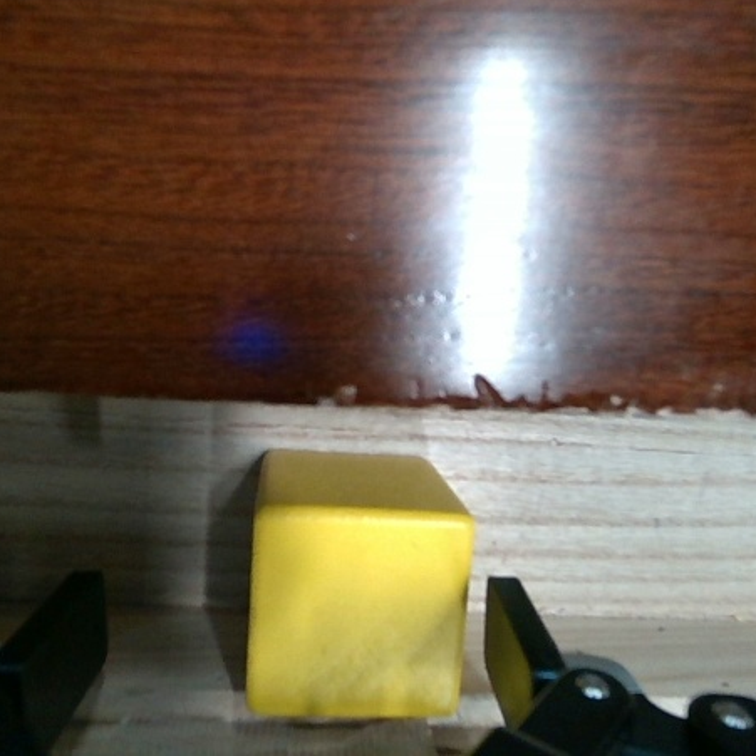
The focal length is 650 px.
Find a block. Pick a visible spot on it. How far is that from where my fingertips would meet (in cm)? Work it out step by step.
Where the fingertips would meet: at (301, 592), depth ≈ 16.4 cm
Block: at (364, 537), depth ≈ 14.2 cm
Forward = object depth − fingertip depth = 14.2 − 16.4 = -2.2 cm
Right of the fingertips ≈ 1.5 cm
Down from the fingertips ≈ -2.0 cm
Distance = √(forward² + right² + down²) = √((-2.2)² + 1.5² + (-2.0)²) = 3.3 cm
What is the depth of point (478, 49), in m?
0.095
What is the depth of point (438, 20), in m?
0.095
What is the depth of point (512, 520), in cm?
19.6
